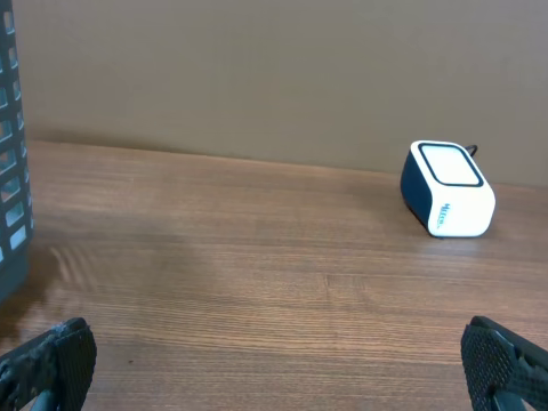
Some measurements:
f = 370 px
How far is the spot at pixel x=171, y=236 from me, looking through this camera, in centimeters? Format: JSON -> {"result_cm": 41.5}
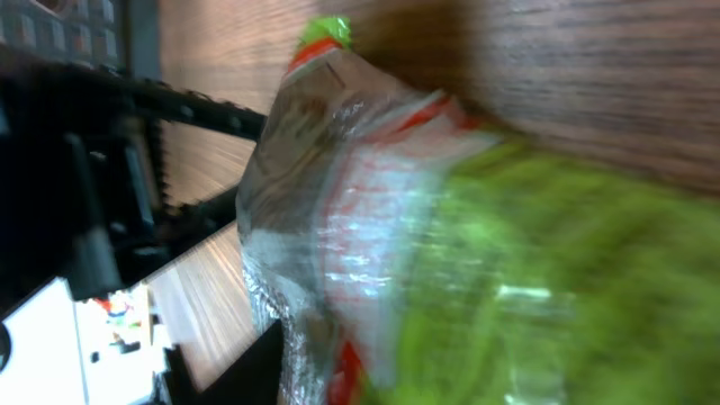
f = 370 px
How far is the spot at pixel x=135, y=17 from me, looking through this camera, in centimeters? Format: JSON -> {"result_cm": 40.8}
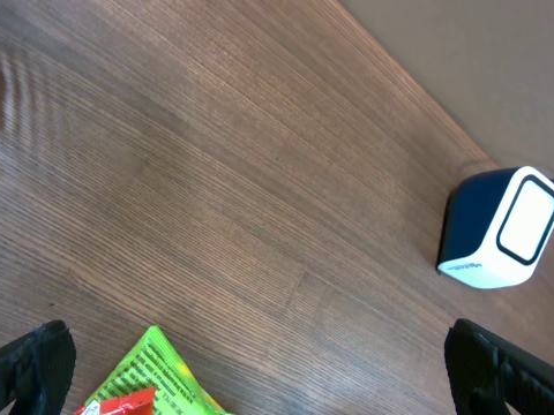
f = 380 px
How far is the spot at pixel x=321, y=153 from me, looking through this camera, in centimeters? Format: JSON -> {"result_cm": 36.8}
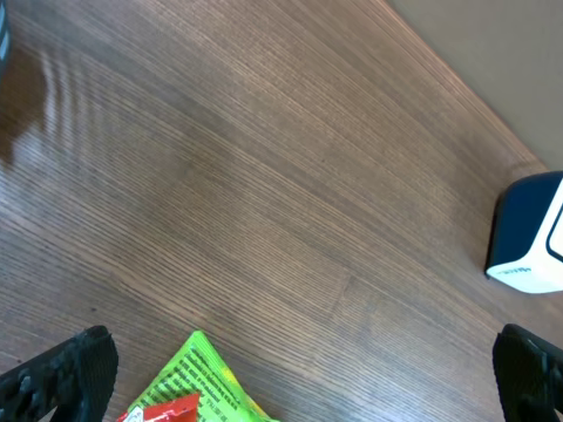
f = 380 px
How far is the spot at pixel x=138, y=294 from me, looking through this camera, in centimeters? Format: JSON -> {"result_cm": 26.2}
